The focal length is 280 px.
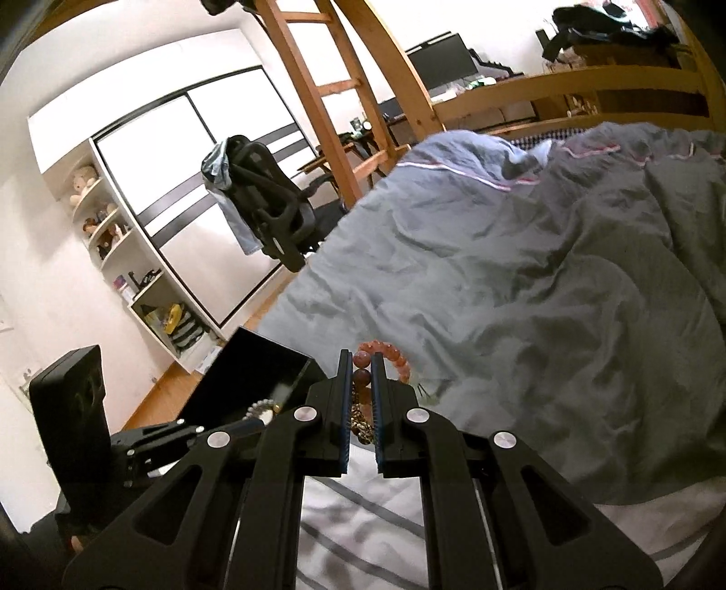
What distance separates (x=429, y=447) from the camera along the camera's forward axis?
2.54 inches

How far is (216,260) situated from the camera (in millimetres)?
1918

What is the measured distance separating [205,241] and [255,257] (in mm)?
455

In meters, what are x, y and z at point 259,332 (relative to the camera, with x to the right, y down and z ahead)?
(-0.156, 0.059, 0.400)

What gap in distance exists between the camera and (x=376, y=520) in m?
0.169

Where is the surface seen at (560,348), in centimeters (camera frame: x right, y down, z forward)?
(16.3, 4.5, 18.9)

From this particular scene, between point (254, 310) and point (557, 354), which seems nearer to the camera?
point (557, 354)

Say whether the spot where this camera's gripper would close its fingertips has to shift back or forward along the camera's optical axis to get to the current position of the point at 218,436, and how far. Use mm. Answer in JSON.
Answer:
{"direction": "back", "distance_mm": 62}

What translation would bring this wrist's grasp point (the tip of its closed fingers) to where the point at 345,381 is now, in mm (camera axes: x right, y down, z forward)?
(-8, -4, -28)

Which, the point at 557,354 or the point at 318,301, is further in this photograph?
the point at 318,301

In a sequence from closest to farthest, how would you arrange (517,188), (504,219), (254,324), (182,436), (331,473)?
(331,473), (182,436), (504,219), (517,188), (254,324)

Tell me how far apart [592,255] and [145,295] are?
2415 millimetres

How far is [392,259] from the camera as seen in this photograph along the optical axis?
0.407 m

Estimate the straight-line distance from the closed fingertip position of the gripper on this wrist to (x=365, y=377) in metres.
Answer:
0.011

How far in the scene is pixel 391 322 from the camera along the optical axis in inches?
12.17

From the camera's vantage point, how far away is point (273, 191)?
1.350 m

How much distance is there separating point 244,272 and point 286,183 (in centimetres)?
101.8

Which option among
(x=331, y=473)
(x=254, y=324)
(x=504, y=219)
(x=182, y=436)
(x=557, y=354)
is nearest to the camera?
(x=331, y=473)

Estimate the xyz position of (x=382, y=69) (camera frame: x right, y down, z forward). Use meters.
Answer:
(0.060, -0.710, 0.677)

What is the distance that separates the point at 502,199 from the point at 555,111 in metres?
1.493

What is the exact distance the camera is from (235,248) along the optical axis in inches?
80.15

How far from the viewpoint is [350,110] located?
80.35 inches

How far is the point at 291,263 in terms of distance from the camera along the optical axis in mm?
1563

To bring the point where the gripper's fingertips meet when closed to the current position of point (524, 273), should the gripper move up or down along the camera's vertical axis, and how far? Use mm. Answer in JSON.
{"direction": "up", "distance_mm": 59}

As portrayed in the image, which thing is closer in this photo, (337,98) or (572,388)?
(572,388)

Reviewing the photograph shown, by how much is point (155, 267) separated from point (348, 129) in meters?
1.968

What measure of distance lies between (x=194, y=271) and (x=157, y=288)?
39.7cm
